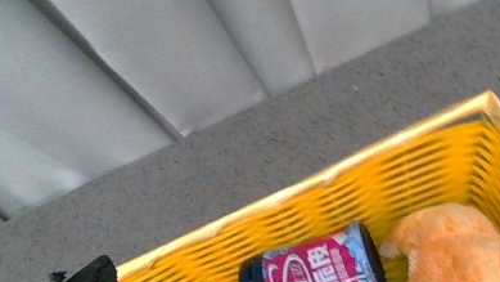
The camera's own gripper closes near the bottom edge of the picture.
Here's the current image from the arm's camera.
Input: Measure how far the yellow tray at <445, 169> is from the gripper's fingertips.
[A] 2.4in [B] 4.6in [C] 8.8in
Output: [C]
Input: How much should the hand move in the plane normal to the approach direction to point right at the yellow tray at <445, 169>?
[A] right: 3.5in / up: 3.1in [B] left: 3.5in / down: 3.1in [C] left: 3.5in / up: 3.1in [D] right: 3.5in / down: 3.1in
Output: [D]
